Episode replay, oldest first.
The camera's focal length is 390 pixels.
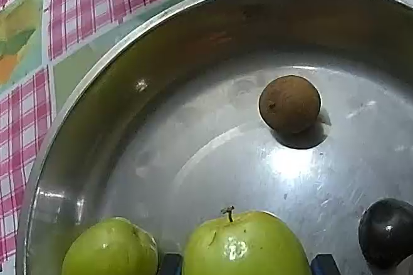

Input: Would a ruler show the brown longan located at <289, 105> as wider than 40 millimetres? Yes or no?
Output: No
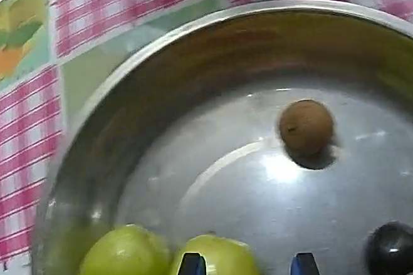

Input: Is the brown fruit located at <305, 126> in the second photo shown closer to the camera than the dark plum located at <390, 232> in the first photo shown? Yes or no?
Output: No
